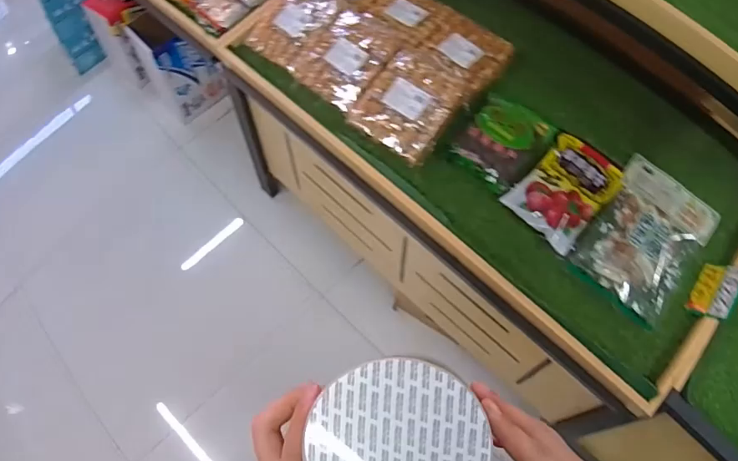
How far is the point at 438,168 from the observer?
0.982 m

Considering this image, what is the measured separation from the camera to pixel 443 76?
0.967 metres

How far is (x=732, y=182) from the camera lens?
0.888 metres

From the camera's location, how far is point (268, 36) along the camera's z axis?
42.61 inches

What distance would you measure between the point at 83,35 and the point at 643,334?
225.8 centimetres

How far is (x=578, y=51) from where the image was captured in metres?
1.009

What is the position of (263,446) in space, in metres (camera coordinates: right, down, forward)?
(-0.066, 0.133, 0.293)

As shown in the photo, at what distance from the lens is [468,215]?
949 millimetres

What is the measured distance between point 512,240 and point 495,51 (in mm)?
408

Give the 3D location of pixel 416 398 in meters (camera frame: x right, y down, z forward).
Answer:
(0.024, 0.084, 0.247)

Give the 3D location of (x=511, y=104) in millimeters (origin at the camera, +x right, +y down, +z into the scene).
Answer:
(289, -257, 997)

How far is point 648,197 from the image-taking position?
35.57 inches

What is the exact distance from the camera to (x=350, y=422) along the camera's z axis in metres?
0.248

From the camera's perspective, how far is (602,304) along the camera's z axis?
2.805 feet
